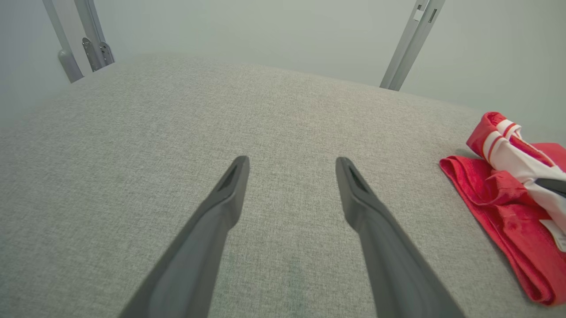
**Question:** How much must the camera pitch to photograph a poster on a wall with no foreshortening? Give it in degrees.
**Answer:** approximately 49°

